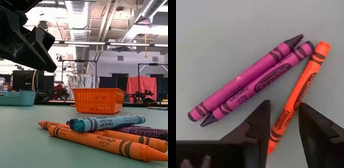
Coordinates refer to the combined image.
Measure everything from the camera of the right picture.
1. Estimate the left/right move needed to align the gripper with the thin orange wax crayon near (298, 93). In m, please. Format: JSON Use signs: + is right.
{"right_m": 0.010}
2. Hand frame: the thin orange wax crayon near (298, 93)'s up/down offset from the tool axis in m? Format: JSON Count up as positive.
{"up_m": 0.014}
